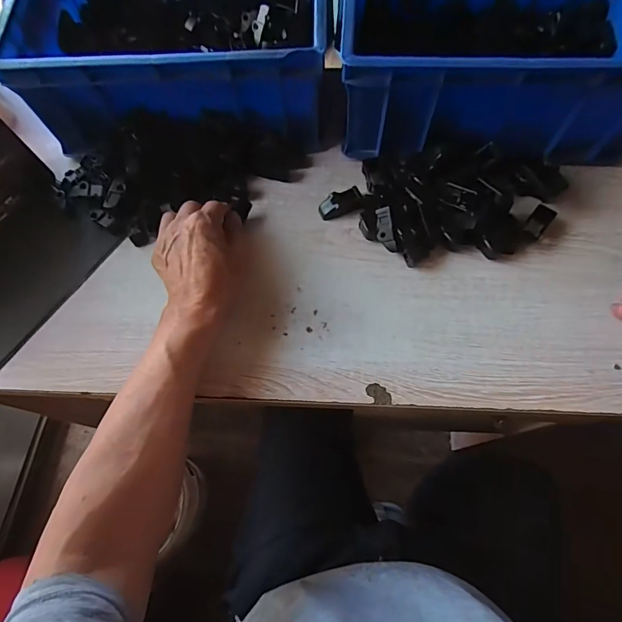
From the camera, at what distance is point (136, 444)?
0.319 metres

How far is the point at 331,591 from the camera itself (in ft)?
1.162

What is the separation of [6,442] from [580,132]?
1433 mm

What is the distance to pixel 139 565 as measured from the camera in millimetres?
297

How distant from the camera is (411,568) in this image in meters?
0.374

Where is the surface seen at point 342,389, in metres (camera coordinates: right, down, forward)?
(0.031, 0.080, 0.399)

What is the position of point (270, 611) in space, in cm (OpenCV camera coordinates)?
(-4.0, 29.9, 37.9)

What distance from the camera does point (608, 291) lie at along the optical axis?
427 millimetres

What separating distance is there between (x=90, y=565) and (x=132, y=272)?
1.060 ft

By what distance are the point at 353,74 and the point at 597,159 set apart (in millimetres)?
305

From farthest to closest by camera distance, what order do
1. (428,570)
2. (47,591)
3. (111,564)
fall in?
(428,570)
(111,564)
(47,591)

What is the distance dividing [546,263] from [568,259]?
26 millimetres

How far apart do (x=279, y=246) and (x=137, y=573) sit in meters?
0.337

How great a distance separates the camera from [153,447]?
1.070ft

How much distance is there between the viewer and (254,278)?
1.476 feet

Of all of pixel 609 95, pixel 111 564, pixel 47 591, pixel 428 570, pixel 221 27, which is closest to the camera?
pixel 47 591

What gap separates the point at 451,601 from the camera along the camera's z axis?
32.2 centimetres

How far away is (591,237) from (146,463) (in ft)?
1.663

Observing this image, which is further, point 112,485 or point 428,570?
point 428,570

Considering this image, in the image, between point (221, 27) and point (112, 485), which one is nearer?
point (112, 485)

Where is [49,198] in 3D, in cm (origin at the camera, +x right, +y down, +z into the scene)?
(-31.0, -13.1, 48.6)

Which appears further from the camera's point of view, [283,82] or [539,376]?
[283,82]

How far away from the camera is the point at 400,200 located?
18.28 inches
